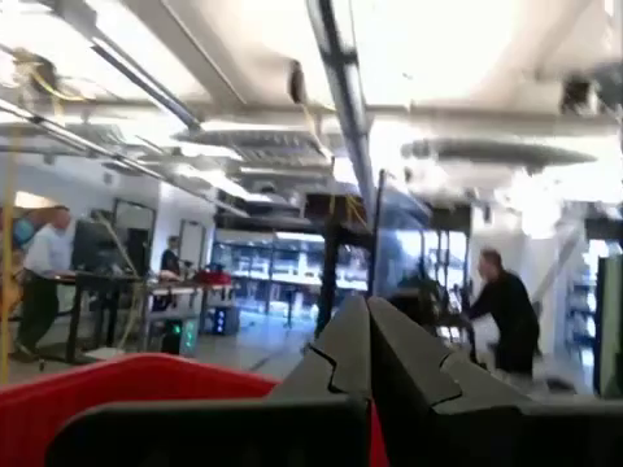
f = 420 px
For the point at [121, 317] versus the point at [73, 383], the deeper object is the point at [121, 317].
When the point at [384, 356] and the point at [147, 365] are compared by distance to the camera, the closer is the point at [384, 356].
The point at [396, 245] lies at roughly 136.5 cm from the camera.
